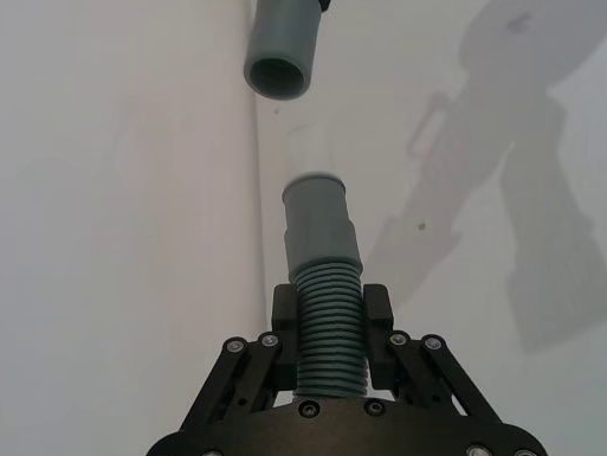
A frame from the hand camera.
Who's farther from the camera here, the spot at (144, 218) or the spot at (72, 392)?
spot at (144, 218)
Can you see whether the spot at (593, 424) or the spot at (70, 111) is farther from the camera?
spot at (70, 111)
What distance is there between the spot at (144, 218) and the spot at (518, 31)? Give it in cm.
37.1
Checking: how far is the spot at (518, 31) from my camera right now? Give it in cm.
37.5
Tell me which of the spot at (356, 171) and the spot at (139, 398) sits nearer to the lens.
spot at (139, 398)
